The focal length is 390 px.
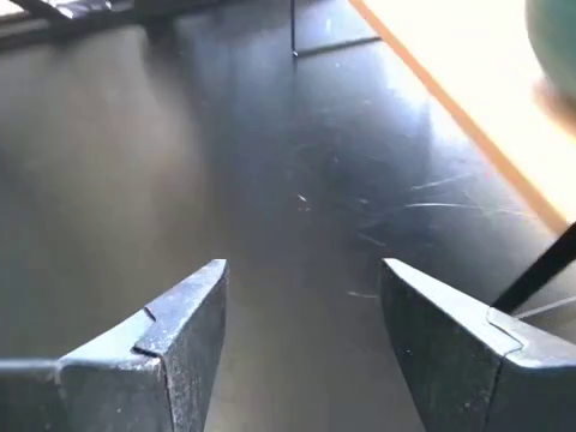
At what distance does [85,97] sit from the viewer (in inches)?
18.96

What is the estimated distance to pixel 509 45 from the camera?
0.812 feet

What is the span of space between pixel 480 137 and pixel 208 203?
24.2 cm

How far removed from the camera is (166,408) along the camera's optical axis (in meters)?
0.061

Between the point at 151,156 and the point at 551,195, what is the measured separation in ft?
1.168

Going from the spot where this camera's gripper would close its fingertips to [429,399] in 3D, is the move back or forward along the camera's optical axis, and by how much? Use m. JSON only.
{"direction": "back", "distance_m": 0.028}

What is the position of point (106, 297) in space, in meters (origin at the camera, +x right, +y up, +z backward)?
(-0.148, -0.066, -0.314)

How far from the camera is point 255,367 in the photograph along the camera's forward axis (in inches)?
10.90

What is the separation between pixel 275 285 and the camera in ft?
1.035

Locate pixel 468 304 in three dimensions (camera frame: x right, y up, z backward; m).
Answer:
(0.036, -0.018, -0.078)

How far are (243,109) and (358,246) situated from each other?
0.722 feet

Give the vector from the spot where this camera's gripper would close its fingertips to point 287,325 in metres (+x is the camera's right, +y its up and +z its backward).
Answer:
(-0.008, -0.064, -0.185)

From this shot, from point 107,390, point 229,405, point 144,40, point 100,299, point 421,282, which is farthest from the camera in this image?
point 144,40

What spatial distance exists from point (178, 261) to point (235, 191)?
0.288ft

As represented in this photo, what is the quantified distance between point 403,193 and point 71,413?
0.355 metres

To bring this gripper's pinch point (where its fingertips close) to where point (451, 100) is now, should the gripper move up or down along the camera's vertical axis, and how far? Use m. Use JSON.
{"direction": "up", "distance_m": 0.083}

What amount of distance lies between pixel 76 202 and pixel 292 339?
251 millimetres

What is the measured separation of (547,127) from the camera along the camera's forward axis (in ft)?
0.658

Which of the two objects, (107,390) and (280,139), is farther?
(280,139)

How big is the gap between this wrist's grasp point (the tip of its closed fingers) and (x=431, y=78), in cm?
17.5

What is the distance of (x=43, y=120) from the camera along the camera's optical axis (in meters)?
0.457

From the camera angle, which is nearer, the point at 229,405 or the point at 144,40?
the point at 229,405

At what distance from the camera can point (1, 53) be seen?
561 mm

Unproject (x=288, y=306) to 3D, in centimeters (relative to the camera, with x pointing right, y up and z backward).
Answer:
(0.0, -7.0, -30.3)

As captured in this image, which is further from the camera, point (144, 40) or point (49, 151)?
point (144, 40)

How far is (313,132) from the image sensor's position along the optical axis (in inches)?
16.59

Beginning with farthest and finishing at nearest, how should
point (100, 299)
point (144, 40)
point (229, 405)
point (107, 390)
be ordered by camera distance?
point (144, 40), point (100, 299), point (229, 405), point (107, 390)
